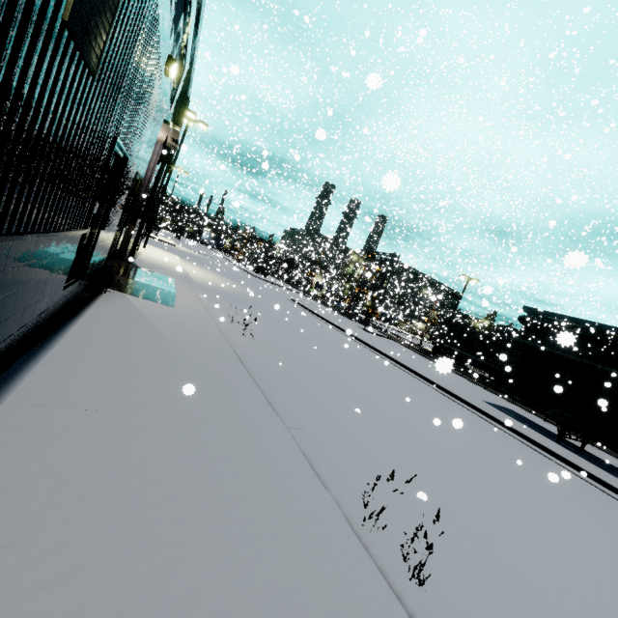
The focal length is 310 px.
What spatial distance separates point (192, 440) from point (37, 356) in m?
2.47

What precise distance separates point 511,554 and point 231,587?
4502mm

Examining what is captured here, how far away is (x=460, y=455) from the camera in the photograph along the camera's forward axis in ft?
25.6

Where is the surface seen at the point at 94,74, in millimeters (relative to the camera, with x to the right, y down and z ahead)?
(-2108, -2297, 3031)

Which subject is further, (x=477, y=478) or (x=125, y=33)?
(x=477, y=478)

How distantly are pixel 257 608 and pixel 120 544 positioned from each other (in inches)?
43.7

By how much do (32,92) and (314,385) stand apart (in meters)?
7.59

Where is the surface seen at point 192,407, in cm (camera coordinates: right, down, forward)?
(-168, 143, 446)

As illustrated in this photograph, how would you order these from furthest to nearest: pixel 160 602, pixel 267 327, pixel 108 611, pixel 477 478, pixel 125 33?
1. pixel 267 327
2. pixel 477 478
3. pixel 125 33
4. pixel 160 602
5. pixel 108 611

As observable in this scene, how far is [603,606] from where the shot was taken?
426 centimetres

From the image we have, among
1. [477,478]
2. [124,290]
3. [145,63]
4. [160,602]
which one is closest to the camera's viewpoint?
[160,602]

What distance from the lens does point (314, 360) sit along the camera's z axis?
37.0ft

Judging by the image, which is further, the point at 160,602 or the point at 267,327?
the point at 267,327

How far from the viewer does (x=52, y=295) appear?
14.6 ft

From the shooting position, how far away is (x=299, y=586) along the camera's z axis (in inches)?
99.2

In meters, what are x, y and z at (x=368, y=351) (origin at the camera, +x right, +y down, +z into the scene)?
(3.61, 2.61, 18.78)

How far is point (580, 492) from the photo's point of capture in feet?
28.6

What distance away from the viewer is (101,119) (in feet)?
12.6

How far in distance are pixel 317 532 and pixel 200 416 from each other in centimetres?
214

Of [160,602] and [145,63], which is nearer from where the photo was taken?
[160,602]

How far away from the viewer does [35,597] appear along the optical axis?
1818 millimetres

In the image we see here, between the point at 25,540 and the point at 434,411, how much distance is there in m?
11.1

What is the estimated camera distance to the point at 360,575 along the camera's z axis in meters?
2.87
